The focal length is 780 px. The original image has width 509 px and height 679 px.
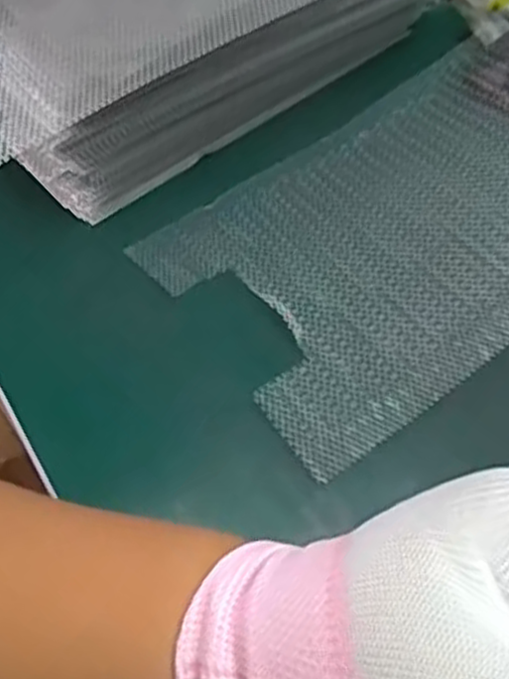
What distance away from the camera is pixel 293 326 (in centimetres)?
46.5

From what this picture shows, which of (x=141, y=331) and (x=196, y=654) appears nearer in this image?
(x=196, y=654)

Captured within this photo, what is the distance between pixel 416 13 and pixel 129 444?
0.43m

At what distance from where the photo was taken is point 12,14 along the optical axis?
46.5 centimetres

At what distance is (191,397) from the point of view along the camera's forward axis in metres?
0.43

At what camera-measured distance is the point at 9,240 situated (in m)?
0.52

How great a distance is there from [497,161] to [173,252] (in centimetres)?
21.9

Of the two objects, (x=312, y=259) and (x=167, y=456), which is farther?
(x=312, y=259)

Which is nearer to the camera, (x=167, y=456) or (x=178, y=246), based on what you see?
(x=167, y=456)

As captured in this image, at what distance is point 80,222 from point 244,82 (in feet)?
0.48

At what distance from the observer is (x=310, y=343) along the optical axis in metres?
0.46

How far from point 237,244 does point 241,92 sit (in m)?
0.12

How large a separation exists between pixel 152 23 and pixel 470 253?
240 mm

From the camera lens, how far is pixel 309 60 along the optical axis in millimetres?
566

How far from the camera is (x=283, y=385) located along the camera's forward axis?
1.456 ft

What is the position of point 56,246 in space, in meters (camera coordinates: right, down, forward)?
(-0.130, -0.061, 0.503)

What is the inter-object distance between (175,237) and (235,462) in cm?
16.0

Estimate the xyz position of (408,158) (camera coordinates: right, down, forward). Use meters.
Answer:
(0.103, -0.122, 0.533)

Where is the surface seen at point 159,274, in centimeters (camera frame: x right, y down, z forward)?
(-6.0, -4.1, 48.6)

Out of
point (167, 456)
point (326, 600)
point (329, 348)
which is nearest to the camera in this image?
point (326, 600)

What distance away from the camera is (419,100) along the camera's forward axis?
0.56 m

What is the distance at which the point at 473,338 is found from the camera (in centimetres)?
45.7

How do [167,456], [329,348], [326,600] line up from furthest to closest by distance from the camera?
[329,348], [167,456], [326,600]
